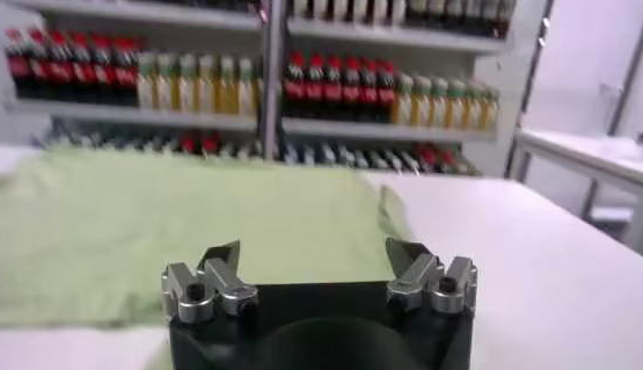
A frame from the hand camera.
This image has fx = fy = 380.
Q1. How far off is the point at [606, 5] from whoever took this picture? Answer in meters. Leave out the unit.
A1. 2.08

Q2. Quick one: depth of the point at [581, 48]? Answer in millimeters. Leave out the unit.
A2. 2173

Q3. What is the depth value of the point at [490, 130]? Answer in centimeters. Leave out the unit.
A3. 134

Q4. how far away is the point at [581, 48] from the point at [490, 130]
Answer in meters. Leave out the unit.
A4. 1.36

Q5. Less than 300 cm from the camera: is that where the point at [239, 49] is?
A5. Yes

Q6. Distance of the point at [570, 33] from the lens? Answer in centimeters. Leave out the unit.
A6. 213

